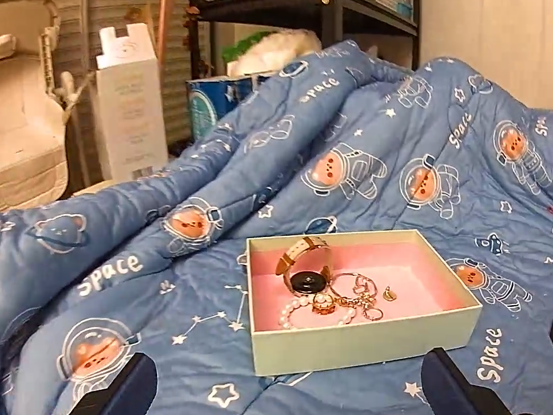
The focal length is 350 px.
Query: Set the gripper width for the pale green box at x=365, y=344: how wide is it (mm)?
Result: 212 millimeters
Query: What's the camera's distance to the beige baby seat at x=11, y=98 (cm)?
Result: 87.4 centimeters
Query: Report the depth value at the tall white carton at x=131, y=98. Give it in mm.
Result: 531 millimeters
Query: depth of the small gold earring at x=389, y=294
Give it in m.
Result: 0.361 meters
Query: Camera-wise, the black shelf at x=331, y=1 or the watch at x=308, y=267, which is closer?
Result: The watch
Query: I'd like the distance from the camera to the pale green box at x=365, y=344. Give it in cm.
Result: 26.6 centimeters
